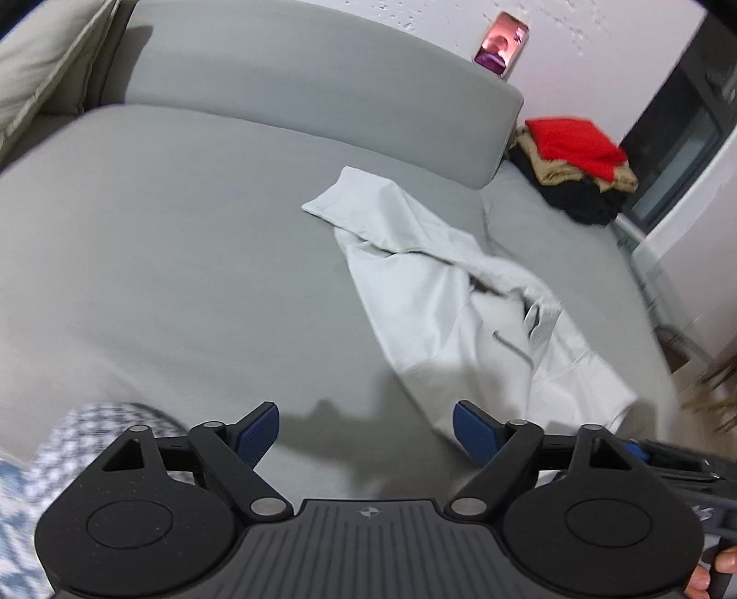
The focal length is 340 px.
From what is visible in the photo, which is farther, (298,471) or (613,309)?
(613,309)

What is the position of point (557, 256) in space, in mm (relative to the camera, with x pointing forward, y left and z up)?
(467, -285, 107)

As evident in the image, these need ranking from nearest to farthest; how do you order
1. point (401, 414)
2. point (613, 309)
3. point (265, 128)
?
point (401, 414) → point (613, 309) → point (265, 128)

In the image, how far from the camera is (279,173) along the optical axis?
0.414 m

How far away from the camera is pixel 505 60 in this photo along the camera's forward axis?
51.5 centimetres

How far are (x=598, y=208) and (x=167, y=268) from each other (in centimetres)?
65.6

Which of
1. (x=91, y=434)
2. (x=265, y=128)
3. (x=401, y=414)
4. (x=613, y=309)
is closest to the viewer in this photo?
(x=91, y=434)

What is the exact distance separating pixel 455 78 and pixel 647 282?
0.702 metres

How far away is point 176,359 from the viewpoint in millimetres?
224

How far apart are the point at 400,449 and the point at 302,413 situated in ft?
0.257

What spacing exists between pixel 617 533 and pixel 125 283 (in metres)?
0.342

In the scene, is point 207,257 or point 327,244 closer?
point 207,257

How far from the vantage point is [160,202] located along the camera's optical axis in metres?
0.316

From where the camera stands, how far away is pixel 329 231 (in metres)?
0.377

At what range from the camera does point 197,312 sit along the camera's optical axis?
0.840ft

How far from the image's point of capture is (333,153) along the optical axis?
0.496 meters

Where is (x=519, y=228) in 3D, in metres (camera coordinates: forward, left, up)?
(0.519, -0.245, 0.163)

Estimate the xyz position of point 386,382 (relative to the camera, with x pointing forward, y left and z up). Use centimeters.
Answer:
(27.6, -1.1, -4.5)

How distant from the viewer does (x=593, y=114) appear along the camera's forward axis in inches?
22.93

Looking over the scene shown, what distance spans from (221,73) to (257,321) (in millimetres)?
503

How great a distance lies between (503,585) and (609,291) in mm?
526

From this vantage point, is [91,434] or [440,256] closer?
[91,434]

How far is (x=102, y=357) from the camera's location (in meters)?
0.200
